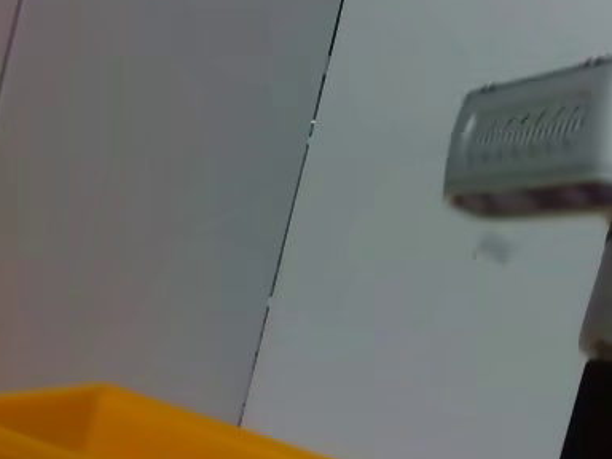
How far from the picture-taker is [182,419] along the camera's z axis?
55.7cm

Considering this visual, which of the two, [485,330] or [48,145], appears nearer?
[48,145]

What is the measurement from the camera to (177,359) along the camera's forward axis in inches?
31.19

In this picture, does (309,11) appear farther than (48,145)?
Yes

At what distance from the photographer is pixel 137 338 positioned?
0.735 m

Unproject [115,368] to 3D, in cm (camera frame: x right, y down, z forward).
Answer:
(-13.8, 10.2, 71.8)

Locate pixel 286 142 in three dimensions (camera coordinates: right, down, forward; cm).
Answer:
(-1.8, -7.8, 87.7)

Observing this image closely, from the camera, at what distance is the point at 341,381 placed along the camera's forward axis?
895 mm

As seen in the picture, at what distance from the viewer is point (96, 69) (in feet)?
2.052

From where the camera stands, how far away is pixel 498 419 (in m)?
0.844

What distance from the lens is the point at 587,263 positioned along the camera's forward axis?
2.709 ft

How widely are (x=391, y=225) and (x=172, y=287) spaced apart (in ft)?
0.736

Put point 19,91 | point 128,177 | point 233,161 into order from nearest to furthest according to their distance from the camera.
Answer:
point 19,91, point 128,177, point 233,161

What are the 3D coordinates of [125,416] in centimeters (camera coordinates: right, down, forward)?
(-10.4, 10.8, 56.8)

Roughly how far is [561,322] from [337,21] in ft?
1.138

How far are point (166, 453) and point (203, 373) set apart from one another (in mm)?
282

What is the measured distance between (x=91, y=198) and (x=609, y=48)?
1.512 feet

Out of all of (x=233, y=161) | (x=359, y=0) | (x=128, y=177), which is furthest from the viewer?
(x=359, y=0)

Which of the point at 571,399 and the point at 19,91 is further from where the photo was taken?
the point at 571,399

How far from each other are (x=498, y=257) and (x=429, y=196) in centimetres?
8.3

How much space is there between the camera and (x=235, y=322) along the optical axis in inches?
34.10

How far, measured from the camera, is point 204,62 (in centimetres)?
73.2

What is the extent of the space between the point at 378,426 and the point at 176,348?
0.211 meters
